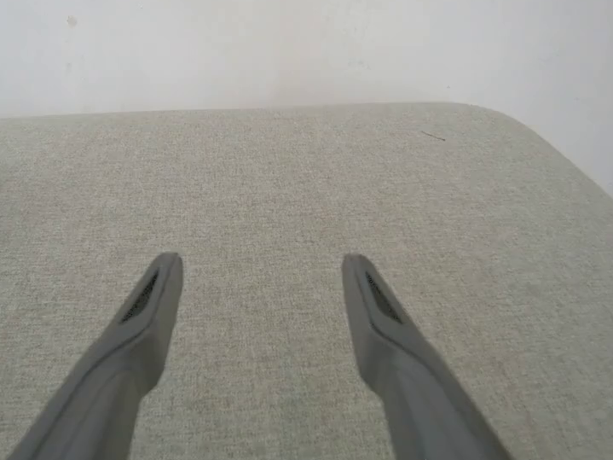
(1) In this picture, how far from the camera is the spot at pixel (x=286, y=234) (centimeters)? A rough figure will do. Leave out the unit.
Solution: 24
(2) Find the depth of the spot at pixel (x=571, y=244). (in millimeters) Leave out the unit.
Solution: 267
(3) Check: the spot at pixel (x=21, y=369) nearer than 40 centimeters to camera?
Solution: Yes
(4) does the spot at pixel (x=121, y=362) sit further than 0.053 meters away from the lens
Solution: Yes
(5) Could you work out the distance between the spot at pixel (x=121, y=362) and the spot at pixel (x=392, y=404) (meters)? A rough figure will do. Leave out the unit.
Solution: 0.05
